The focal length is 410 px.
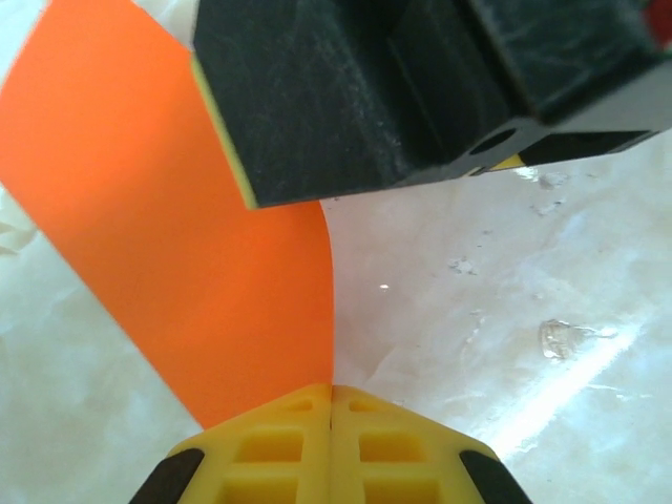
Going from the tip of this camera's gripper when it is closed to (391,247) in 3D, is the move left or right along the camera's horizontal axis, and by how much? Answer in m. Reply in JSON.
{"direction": "right", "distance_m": 0.022}

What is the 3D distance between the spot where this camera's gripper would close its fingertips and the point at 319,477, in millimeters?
38

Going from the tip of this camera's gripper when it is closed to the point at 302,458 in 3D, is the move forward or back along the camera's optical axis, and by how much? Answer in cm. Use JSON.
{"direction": "back", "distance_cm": 3.2}

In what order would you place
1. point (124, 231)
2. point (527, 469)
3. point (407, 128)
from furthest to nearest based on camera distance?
point (124, 231), point (527, 469), point (407, 128)

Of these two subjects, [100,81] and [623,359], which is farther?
[100,81]

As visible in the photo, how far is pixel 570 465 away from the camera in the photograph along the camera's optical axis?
0.137 metres

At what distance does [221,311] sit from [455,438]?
0.107 metres

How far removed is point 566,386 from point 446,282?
0.175 ft

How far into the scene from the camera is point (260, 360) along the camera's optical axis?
15.1 centimetres

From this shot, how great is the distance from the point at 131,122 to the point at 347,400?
0.145 m

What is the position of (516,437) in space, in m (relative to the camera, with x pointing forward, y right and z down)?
(0.140, 0.064, 0.062)

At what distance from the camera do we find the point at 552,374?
0.141 meters

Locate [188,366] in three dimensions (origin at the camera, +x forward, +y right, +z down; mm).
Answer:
(154, -53, 42)

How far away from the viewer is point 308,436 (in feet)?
0.224

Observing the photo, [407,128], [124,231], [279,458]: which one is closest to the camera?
[407,128]

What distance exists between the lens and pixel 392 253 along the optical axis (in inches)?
6.01

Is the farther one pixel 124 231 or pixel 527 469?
pixel 124 231

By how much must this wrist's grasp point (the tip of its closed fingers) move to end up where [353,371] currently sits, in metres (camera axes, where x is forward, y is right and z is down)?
(0.054, 0.008, 0.007)

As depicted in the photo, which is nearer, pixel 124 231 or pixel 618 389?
pixel 618 389

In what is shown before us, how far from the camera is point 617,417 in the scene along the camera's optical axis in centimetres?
13.8

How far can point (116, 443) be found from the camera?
152 mm

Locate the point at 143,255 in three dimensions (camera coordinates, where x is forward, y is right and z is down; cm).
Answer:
(16.0, -7.2, 0.0)

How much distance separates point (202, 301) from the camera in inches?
6.13

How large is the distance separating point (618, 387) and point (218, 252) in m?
0.149

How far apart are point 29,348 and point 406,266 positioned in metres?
0.150

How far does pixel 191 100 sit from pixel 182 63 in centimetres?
1.7

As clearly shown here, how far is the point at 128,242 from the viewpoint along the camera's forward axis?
162mm
